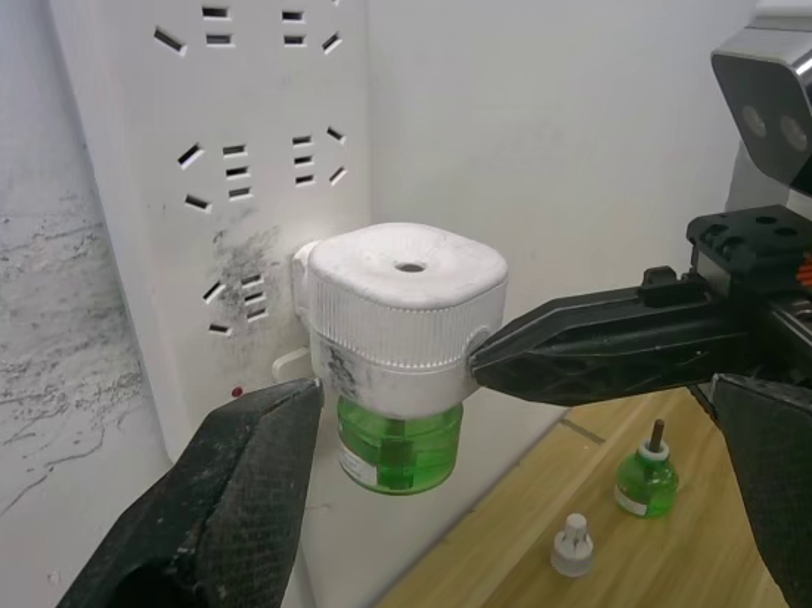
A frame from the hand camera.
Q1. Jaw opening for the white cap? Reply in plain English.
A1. Width-wise, the white cap comes in at 2.7 centimeters.

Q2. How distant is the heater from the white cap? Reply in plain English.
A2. The vector from the white cap to the heater has a length of 27.4 centimeters.

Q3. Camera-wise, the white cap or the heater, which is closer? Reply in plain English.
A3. Between the white cap and the heater, the lens is nearest to the heater.

